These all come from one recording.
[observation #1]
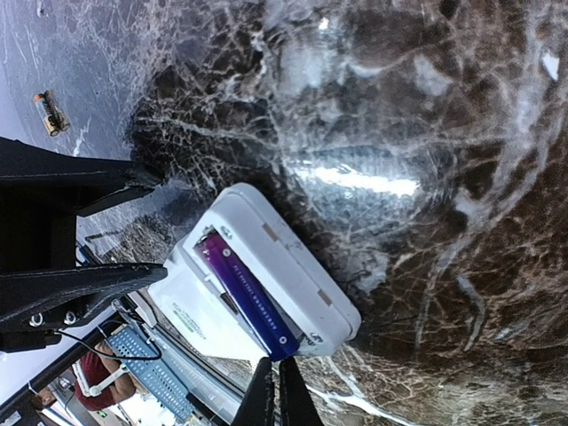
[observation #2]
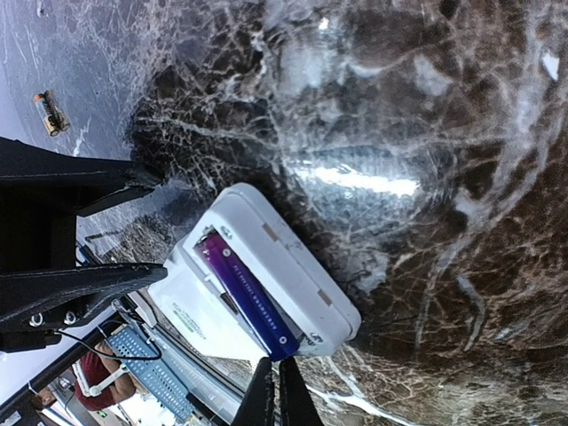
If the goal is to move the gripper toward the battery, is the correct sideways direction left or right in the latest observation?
left
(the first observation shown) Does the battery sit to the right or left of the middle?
left
